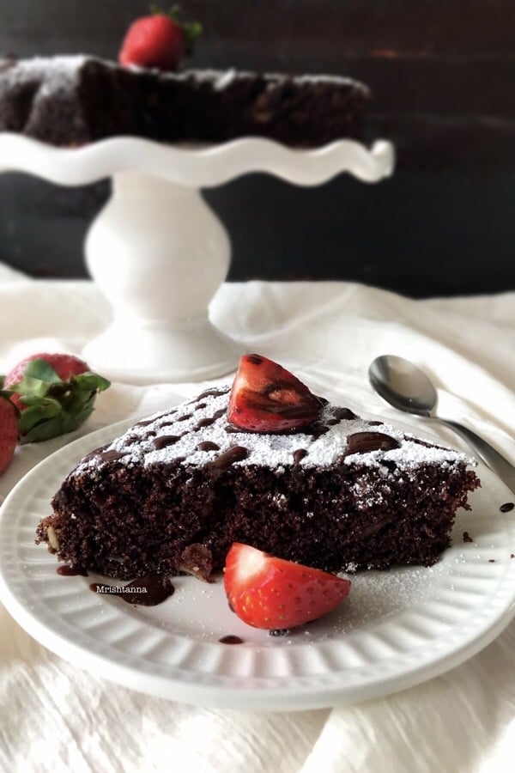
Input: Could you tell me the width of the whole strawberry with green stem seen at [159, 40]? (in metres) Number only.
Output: 0.029
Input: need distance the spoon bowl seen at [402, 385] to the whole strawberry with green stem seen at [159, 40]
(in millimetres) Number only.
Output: 197
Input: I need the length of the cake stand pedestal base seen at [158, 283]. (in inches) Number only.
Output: 3.7
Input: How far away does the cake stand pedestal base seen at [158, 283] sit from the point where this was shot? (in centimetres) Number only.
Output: 52.3
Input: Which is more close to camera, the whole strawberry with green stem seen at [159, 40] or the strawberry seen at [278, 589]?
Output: strawberry
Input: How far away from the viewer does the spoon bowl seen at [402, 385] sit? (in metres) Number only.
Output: 0.475
